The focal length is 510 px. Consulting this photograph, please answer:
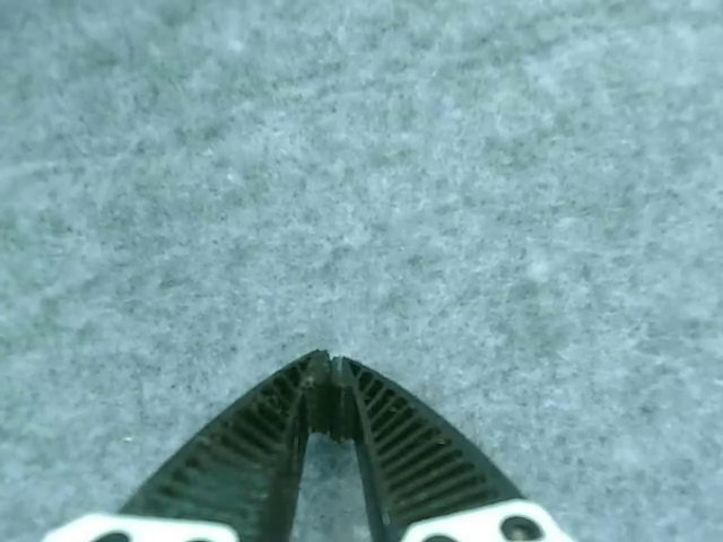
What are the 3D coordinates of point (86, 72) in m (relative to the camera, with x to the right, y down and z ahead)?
(-0.077, -0.053, 0.137)

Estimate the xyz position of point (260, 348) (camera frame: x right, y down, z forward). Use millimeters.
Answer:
(-29, 20, 130)

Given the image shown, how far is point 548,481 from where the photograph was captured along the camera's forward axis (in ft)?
0.403

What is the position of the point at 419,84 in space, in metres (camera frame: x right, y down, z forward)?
(0.012, -0.048, 0.131)

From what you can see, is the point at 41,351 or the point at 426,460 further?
the point at 41,351

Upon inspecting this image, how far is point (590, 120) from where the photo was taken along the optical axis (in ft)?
0.416

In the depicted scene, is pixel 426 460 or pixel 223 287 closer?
pixel 426 460

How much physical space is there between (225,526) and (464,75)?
113mm

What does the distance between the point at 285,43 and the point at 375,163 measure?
0.131 ft

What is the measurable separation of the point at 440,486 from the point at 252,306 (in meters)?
0.068

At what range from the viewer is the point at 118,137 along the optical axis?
0.445 feet

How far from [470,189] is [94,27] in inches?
4.32

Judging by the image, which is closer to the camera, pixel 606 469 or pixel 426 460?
pixel 426 460

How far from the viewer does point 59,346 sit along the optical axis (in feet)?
0.439

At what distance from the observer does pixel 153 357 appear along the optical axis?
0.432ft

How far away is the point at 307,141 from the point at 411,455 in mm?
82

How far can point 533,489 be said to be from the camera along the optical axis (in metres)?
0.123

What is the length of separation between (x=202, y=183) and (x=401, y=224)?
5.3 centimetres

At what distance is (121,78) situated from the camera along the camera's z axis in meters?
0.136

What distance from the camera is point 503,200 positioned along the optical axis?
0.127 m

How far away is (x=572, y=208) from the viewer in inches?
4.96
